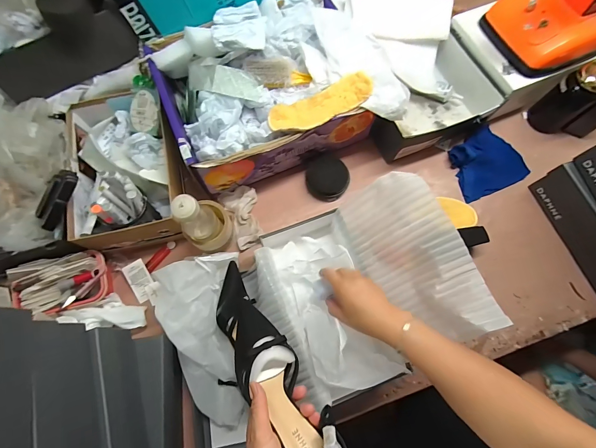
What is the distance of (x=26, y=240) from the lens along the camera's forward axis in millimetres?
491

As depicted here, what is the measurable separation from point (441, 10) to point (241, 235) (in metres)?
0.67

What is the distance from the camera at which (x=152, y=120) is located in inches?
23.20

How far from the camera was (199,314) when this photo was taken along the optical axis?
0.48 m

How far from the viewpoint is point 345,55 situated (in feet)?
1.88

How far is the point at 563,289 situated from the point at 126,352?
2.646ft

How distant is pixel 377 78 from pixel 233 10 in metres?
0.31

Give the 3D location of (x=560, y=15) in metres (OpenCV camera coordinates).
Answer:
(0.491, -0.390, 0.593)

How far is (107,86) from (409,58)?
0.67m

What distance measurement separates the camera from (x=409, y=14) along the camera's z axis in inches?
28.18

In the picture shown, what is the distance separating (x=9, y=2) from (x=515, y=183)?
1.04m

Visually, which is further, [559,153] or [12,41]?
[559,153]

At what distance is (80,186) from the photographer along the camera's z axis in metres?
0.56

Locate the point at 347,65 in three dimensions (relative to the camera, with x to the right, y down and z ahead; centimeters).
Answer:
(9.2, -29.9, 57.5)

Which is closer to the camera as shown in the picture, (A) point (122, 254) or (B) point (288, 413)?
(B) point (288, 413)

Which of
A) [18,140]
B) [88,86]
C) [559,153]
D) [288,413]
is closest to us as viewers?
[288,413]

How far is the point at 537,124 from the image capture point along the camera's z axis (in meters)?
0.74

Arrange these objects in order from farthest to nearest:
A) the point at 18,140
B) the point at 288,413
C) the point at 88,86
1. the point at 88,86
2. the point at 18,140
3. the point at 288,413

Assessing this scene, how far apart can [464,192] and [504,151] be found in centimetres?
13.2

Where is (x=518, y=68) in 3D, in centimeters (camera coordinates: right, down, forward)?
(43.9, -30.9, 62.4)

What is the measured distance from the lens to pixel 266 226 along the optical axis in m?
0.62

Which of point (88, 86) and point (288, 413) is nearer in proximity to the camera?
point (288, 413)

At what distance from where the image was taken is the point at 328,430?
32.2 cm
